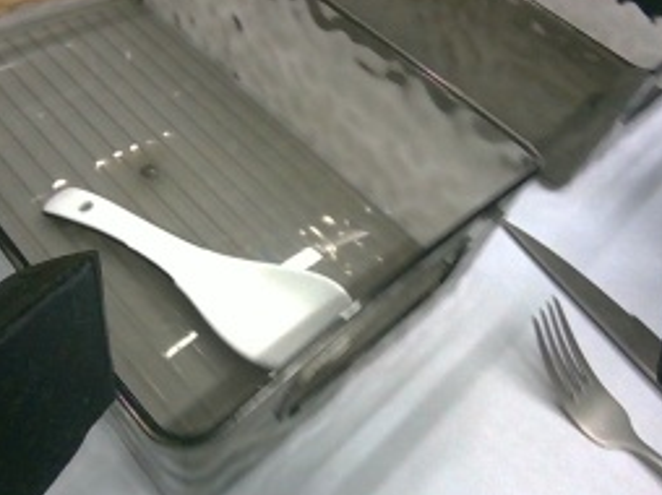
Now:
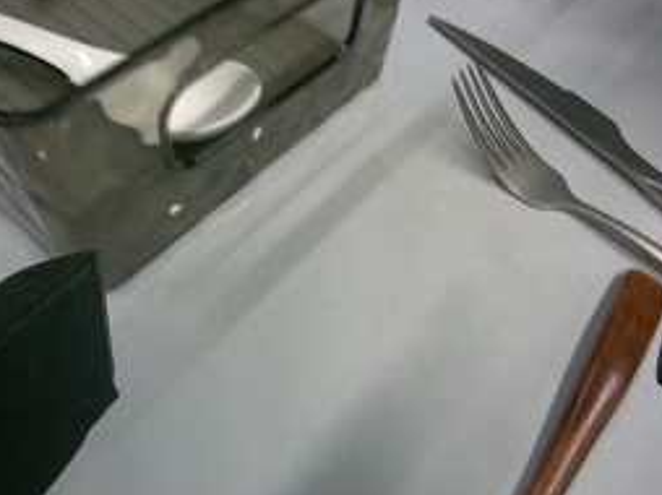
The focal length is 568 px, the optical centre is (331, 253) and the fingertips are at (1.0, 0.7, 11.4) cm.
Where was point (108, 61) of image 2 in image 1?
[217, 265]
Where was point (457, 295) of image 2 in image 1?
out of view
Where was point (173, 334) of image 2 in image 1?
out of view
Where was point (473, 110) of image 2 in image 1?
[547, 341]
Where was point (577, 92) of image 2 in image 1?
[640, 317]
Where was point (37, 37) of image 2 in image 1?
[150, 235]
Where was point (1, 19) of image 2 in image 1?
[117, 211]
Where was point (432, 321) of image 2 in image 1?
out of view
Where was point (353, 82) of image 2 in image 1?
[435, 296]
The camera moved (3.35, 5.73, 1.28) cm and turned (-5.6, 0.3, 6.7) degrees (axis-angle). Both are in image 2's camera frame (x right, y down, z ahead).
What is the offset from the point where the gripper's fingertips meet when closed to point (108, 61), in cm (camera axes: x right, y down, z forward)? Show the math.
In image 1: (217, 265)
Lens distortion: small
Corrected for the turn = (217, 265) rotated by (5.6, -0.3, -6.7) degrees = (213, 223)
Shift in y = 223 - 61 = 162 px
Pixels from centre = 223 - 253 = -30 px
Depth = (focal length * move down - pixels from centre * move ahead) / shift = (568 * 5.73 - (-30) * 1.28) / 162 = (3254.64 - (-38.4)) / 162 = 3293.04 / 162 = 20.3 cm
Right of the camera = (x - centre x) * depth / focal length = (108 - 331) * 20.3 / 568 = -8.0 cm
Down from the camera = (y - centre y) * depth / focal length = (61 - 253) * 20.3 / 568 = -6.9 cm
From the fingertips = (right, down, depth) - fingertips = (-8.0, -6.9, 20.3) - (1.0, 0.7, 11.4) = (-9.0, -7.6, 8.9) cm
Between the fingers? no
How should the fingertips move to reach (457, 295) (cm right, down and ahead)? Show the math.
In image 1: out of view, so can't triangulate
Depth by eye: about 18.9 cm
Right of the camera = (x - centre x) * depth / focal length = (457 - 331) * 18.9 / 568 = 4.2 cm
Down from the camera = (y - centre y) * depth / focal length = (295 - 253) * 18.9 / 568 = 1.4 cm
From the fingertips = (right, down, depth) - fingertips = (4.2, 1.4, 18.9) - (1.0, 0.7, 11.4) = (3.2, 0.7, 7.5) cm
Between the fingers? no
